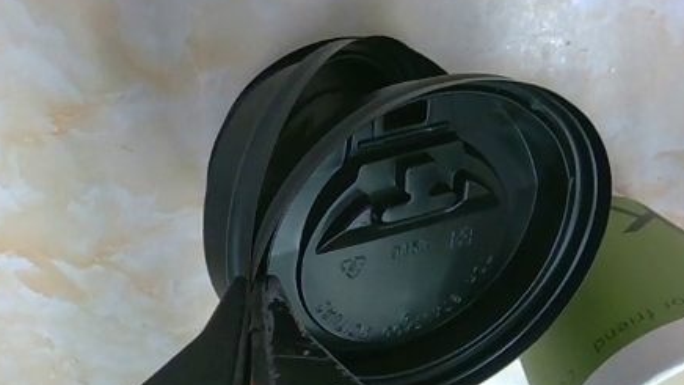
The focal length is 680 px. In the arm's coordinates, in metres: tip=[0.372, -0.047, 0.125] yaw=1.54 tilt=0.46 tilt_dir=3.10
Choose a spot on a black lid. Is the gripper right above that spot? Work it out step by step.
Black lid: at (411, 187)
Where the gripper would land: (253, 139)
Offset right in the picture ≈ 0.037 m
Offset up in the picture ≈ 0.017 m (measured in the arm's xy plane; from this camera angle, the point appears below the landing spot)
Picture right, in the arm's axes = (cos(yaw), sin(yaw)) = (cos(1.54), sin(1.54)) = (0.031, 1.000)
Picture up, in the arm's axes = (-sin(yaw), cos(yaw)) = (-1.000, 0.031)
Move = offset right × picture right + offset up × picture up = 0.037 × (0.031, 1.000) + 0.017 × (-1.000, 0.031) = (-0.016, 0.038) m
New position = tip + move = (0.372, -0.047) + (-0.016, 0.038) = (0.356, -0.009) m
Length of the move = √((-0.016)² + 0.038²) = 0.041 m
Lined up (within 0.02 m)? 0.041 ≥ 0.02, so no
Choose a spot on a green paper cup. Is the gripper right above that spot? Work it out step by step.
Green paper cup: at (680, 346)
Where the gripper would land: (253, 139)
Offset right in the picture ≈ 0.103 m
Offset up in the picture ≈ -0.018 m
Picture right, in the arm's axes = (cos(yaw), sin(yaw)) = (cos(1.54), sin(1.54)) = (0.031, 1.000)
Picture up, in the arm's axes = (-sin(yaw), cos(yaw)) = (-1.000, 0.031)
Move = offset right × picture right + offset up × picture up = 0.103 × (0.031, 1.000) + (-0.018) × (-1.000, 0.031) = (0.021, 0.102) m
New position = tip + move = (0.372, -0.047) + (0.021, 0.102) = (0.393, 0.055) m
Length of the move = √(0.021² + 0.102²) = 0.104 m
Lined up (within 0.02 m)? 0.104 ≥ 0.02, so no
